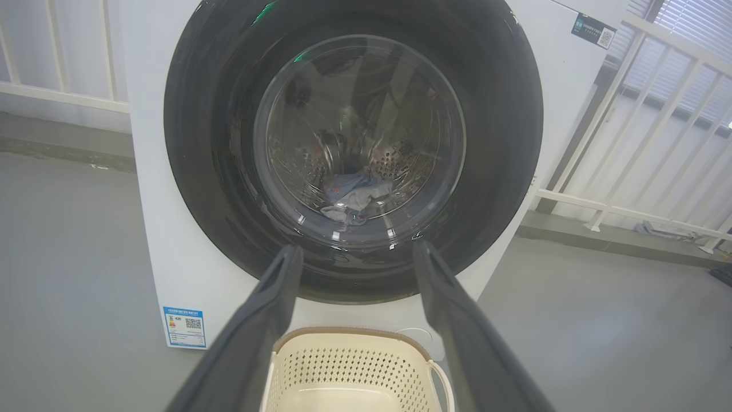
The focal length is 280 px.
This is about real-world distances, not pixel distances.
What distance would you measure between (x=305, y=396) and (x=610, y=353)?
0.86m

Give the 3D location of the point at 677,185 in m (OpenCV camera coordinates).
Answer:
(1.577, -0.078, 1.328)

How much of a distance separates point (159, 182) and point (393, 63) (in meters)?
0.35

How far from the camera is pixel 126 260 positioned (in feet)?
2.28

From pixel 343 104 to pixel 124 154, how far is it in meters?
1.00

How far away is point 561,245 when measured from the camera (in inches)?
53.09

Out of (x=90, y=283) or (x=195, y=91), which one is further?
(x=90, y=283)

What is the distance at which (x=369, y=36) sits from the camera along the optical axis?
12.52 inches

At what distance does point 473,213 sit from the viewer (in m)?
0.41

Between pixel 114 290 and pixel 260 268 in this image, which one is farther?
pixel 114 290

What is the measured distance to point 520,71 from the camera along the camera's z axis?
31.5 cm

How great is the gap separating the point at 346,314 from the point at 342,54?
431mm

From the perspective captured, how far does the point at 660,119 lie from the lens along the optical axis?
1.20 meters

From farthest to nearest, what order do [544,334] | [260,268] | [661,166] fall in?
[661,166] > [544,334] > [260,268]

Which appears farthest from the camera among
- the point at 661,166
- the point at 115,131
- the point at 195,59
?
the point at 661,166

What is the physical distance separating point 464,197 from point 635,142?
4.661 feet

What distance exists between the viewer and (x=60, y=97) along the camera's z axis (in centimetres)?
88.4

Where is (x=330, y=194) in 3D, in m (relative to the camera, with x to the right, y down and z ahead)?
(-0.063, -0.009, 0.495)

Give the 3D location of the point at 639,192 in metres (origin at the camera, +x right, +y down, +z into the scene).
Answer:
(1.369, -0.039, 1.344)

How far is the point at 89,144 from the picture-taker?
942mm

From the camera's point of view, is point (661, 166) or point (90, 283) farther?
point (661, 166)

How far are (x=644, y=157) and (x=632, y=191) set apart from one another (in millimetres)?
174

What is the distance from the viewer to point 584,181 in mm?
1344
